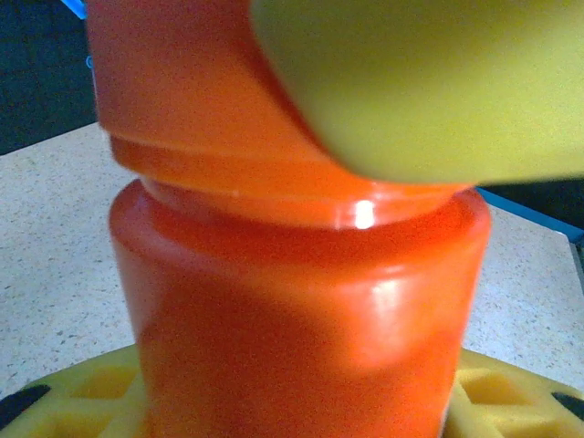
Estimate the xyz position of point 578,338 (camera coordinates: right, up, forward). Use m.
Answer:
(0.310, -0.131, 0.381)

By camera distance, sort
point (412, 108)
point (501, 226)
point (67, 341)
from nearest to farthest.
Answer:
point (412, 108)
point (67, 341)
point (501, 226)

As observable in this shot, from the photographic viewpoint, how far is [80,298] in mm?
305

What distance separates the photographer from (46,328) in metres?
0.28

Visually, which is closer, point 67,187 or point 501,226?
point 67,187

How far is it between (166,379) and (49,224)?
1.261ft

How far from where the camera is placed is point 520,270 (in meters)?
0.46

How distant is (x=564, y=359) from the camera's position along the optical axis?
0.35m

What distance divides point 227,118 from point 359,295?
0.03m

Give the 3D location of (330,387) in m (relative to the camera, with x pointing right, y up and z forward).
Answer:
(0.005, -0.023, 0.048)

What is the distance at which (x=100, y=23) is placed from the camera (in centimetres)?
4.2

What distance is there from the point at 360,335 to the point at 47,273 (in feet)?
1.17

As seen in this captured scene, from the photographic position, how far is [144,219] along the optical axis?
50 millimetres

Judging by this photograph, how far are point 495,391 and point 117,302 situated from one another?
0.31m

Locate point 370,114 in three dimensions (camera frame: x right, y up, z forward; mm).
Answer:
(7, 10, 34)

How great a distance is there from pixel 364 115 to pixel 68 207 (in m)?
0.43

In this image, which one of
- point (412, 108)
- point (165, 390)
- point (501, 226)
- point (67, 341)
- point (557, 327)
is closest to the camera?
point (412, 108)

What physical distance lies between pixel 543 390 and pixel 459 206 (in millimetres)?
38

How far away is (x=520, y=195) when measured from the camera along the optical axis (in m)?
0.60

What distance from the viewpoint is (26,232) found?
347mm

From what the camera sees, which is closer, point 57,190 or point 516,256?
point 57,190

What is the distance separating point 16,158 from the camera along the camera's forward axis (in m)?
0.43
